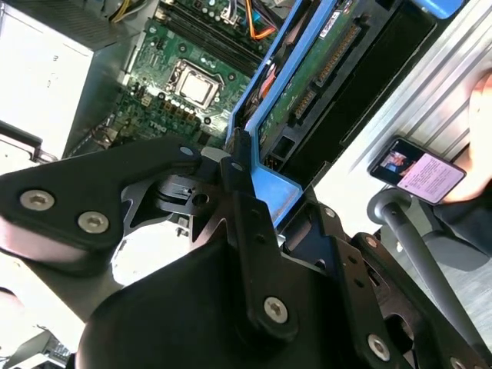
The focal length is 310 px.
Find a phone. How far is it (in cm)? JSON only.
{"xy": [407, 167], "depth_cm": 51.0}
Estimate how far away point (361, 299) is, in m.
0.080
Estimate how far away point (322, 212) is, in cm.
12.3
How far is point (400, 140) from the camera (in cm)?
48.2
